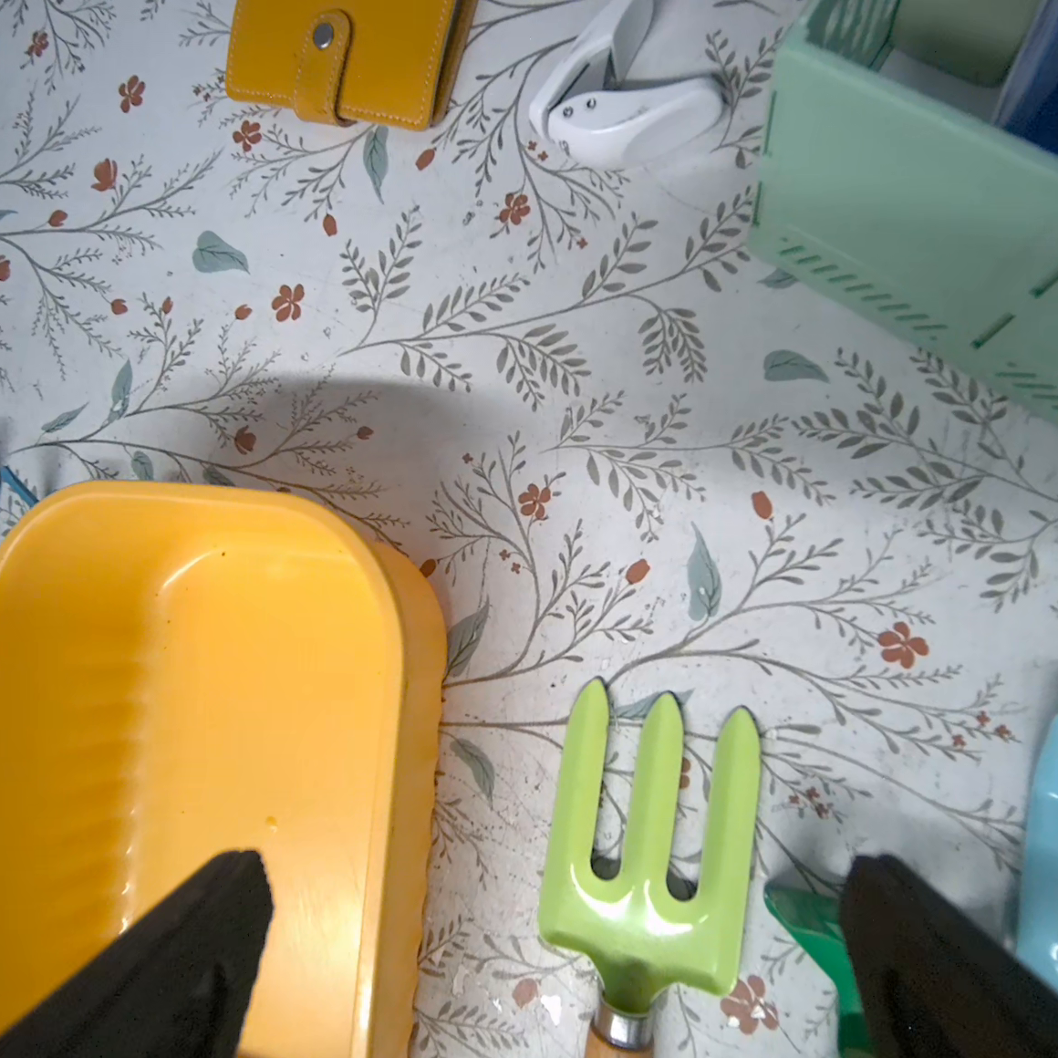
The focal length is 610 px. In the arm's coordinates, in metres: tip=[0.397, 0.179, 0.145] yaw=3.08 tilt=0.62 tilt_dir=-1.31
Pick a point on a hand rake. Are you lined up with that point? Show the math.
Hand rake: pixel (658, 940)
Spot straight below the gripper: (646, 734)
Gap right in the image ≈ 0.004 m
Gap up in the image ≈ -0.067 m
Image right, in the arm's axes = (cos(yaw), sin(yaw)) = (cos(3.08), sin(3.08)) = (-0.998, 0.062)
Image up, in the arm's axes = (-sin(yaw), cos(yaw)) = (-0.062, -0.998)
Move = gap right * image right + gap up * image up = 0.004 * (-0.998, 0.062) + (-0.067) * (-0.062, -0.998) = (0.000, 0.067) m
Target = tip + move = (0.397, 0.179) + (0.000, 0.067) = (0.397, 0.246) m
Distance to move = sqrt(0.000^2 + 0.067^2) = 0.067 m
Lined up (within 0.02 m)? 0.067 >= 0.02, so no
